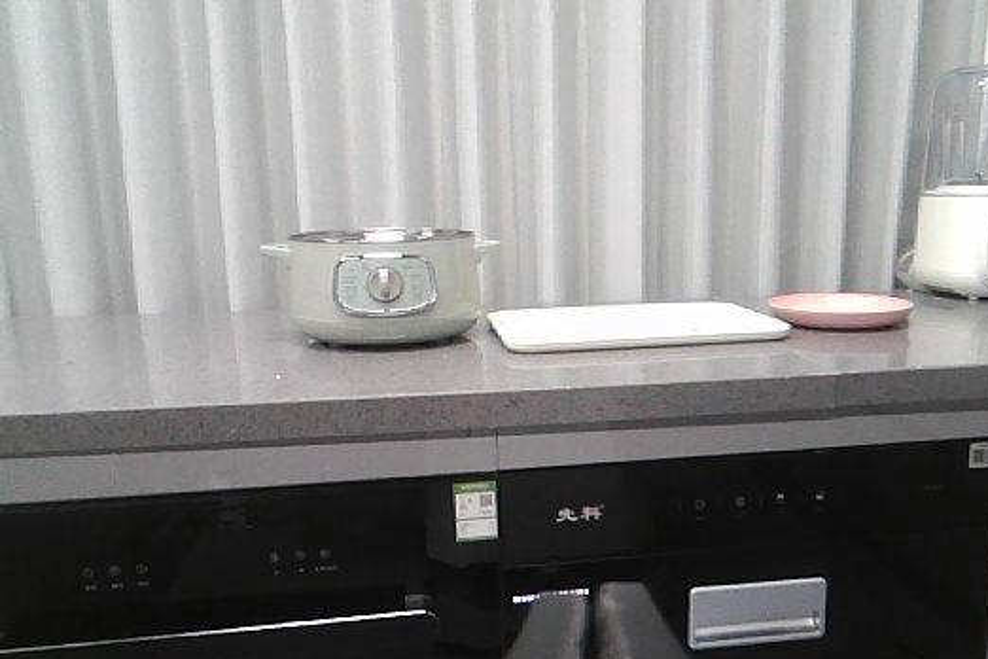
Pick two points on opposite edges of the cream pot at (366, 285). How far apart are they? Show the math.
Physical span ≈ 23.1 cm
Endpoints: (290, 285), (477, 285)
Apparent span = 477 − 290 = 187 px
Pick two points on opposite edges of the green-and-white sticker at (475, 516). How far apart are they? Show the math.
Physical span ≈ 6.5 cm
Endpoints: (475, 481), (475, 540)
Apparent span = 540 − 481 = 59 px
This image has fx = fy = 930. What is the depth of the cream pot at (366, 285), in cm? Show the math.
Distance = focal length × physical span / apparent span = 930 × 23.1 / 187 = 114.9 cm
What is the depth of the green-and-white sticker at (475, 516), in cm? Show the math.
Distance = focal length × physical span / apparent span = 930 × 6.5 / 59 = 102.5 cm
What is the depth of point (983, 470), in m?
1.08
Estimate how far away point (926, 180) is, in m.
1.62
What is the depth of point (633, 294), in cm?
160.3
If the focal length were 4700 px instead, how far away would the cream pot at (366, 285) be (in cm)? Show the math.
Distance = focal length × physical span / apparent span = 4700 × 23.1 / 187 = 580.6 cm
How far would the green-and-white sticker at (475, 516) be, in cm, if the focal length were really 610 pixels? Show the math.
Distance = focal length × physical span / apparent span = 610 × 6.5 / 59 = 67.2 cm
